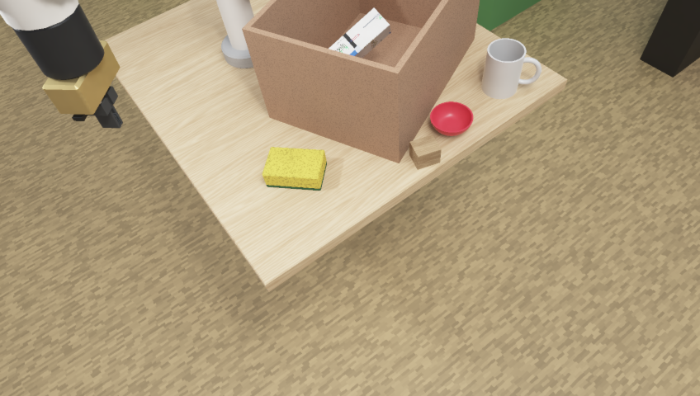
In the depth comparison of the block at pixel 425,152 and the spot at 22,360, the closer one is the block at pixel 425,152.
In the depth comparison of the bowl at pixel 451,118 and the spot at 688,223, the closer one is the bowl at pixel 451,118.
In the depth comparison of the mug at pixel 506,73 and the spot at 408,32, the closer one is the mug at pixel 506,73.
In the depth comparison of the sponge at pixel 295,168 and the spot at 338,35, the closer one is the sponge at pixel 295,168.
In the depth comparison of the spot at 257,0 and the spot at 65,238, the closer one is the spot at 257,0.
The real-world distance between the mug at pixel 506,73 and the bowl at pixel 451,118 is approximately 0.132 m.
